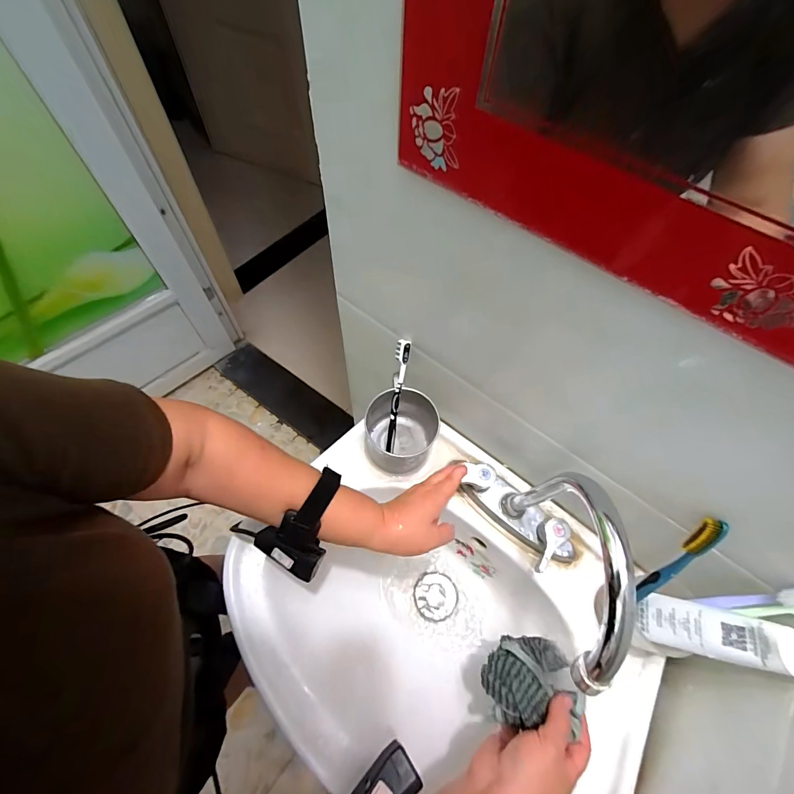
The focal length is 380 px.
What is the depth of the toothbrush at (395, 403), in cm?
49.0
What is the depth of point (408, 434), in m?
0.465
